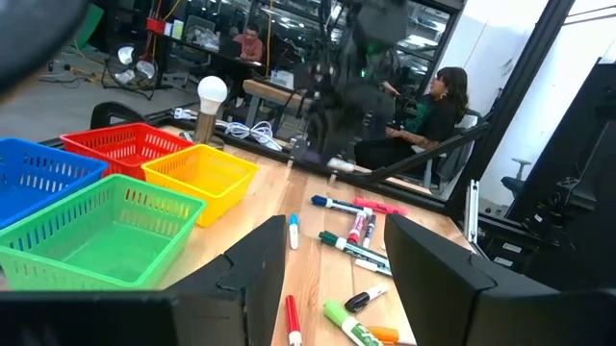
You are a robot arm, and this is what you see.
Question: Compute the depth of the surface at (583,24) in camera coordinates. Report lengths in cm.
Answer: 310.1 cm.

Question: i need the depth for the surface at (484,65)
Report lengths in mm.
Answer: 3574 mm.

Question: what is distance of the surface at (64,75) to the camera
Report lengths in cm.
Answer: 360.0 cm.

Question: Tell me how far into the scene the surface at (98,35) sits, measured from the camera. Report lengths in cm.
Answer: 377.5 cm.

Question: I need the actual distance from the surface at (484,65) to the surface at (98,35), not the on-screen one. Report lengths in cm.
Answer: 462.7 cm.

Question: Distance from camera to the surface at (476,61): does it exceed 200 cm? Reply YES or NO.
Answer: YES.

